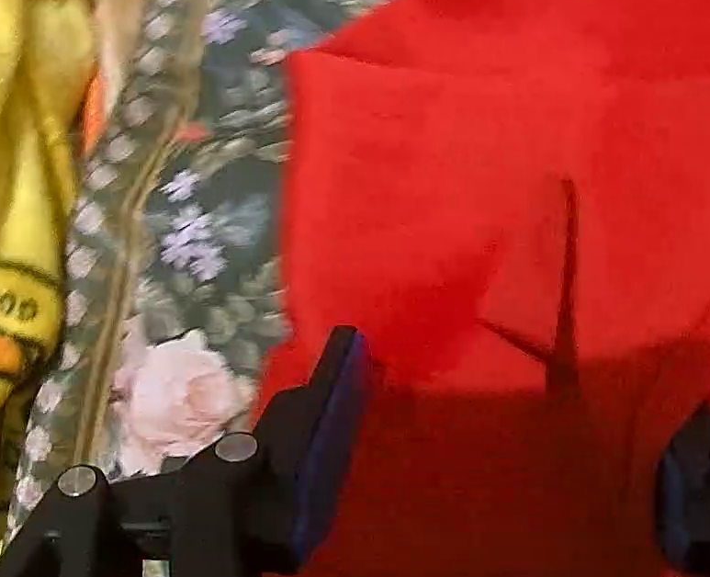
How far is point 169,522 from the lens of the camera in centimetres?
8.0

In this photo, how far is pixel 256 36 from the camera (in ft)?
0.789

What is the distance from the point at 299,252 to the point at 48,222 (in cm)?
10.4

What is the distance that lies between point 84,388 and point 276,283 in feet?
0.278

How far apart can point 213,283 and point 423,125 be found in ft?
0.317

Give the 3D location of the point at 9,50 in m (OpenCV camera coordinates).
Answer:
(-0.141, -0.082, 0.178)

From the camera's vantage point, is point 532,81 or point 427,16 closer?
point 532,81

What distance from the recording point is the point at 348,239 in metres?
0.177

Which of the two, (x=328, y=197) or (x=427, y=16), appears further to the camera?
(x=427, y=16)

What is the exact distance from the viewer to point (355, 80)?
8.55 inches

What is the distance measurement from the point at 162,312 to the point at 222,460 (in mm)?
136

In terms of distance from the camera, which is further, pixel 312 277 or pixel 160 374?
pixel 160 374

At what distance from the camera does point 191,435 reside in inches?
7.47

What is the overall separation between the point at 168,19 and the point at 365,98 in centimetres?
11.1

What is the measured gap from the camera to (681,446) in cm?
7.7

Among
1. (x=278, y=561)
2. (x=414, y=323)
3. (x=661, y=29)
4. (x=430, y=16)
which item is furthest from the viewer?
(x=430, y=16)

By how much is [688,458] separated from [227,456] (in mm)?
71

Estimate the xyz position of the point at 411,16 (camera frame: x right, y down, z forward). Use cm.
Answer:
(2.1, -11.9, 23.1)

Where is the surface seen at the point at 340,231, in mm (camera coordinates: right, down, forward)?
(-5, -18, 180)

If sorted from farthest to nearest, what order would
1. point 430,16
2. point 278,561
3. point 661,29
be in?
point 430,16 → point 661,29 → point 278,561

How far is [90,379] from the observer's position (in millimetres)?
195

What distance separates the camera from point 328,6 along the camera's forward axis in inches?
9.53

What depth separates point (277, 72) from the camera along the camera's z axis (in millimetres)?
240
